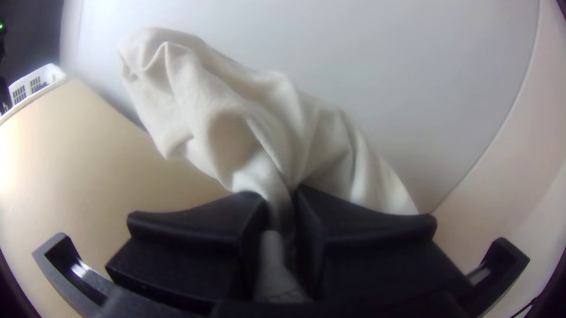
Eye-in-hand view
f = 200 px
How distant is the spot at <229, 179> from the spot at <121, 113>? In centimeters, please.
73.9

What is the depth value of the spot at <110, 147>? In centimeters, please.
39.5

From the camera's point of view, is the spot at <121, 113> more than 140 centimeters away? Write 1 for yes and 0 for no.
0

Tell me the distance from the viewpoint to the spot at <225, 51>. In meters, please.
0.455

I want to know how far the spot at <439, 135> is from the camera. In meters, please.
0.423

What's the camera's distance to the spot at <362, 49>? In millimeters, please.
386

